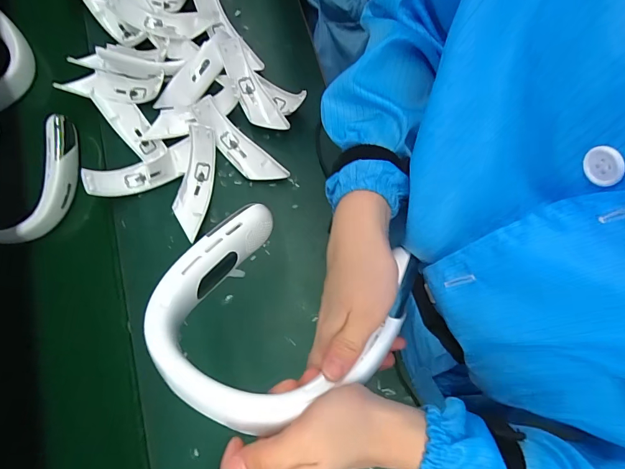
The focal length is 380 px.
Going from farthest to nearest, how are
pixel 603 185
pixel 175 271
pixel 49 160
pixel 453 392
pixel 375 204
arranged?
pixel 49 160, pixel 453 392, pixel 175 271, pixel 375 204, pixel 603 185

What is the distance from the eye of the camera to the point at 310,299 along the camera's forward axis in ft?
1.850

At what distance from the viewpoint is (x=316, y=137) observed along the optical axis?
0.626 m

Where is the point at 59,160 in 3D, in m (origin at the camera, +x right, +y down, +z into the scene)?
(-0.392, -0.114, 0.586)

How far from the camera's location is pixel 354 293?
0.258m

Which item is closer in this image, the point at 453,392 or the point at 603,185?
the point at 603,185

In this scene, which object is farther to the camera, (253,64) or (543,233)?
(253,64)

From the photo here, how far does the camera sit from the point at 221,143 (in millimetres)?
620

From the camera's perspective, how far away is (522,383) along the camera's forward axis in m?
0.271

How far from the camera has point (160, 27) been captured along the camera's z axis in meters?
0.653

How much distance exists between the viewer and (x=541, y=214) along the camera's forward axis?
207 mm

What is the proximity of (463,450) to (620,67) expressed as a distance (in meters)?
0.217

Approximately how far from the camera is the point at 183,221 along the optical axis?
58.4 cm

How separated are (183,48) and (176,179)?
23.9 centimetres

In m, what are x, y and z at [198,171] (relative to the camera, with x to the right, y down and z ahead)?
(-0.184, -0.102, 0.611)

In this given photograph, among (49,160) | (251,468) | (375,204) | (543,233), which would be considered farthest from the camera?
(49,160)

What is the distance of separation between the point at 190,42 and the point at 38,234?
399 millimetres

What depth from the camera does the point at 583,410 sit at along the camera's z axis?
23.5cm

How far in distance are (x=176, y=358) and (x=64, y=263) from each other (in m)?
0.438

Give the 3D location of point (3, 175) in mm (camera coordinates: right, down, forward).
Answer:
(-545, -104, 666)

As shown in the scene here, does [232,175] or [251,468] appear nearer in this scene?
[251,468]

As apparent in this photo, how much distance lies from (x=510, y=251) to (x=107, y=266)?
1.891ft

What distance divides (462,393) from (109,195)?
1.820 ft
